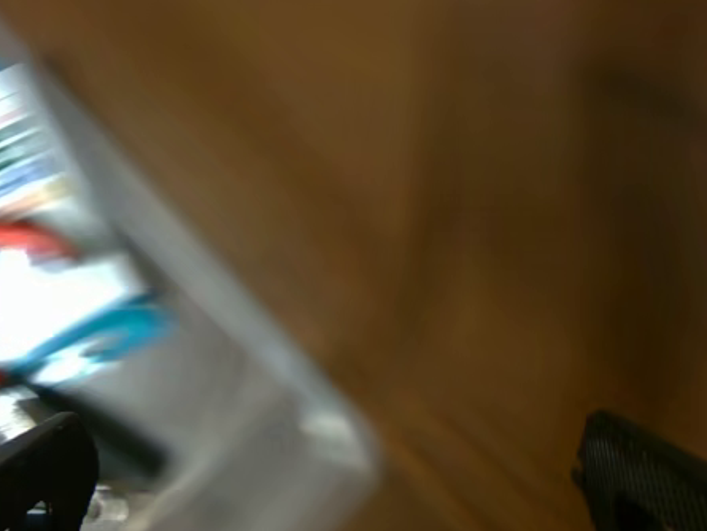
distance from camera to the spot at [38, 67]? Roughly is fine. Its depth is about 25 centimeters.
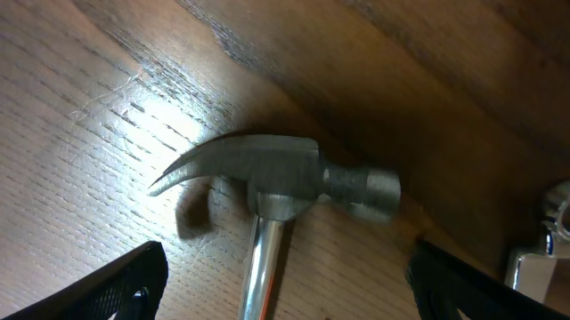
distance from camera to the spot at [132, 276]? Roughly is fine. Its depth is about 8 centimeters.
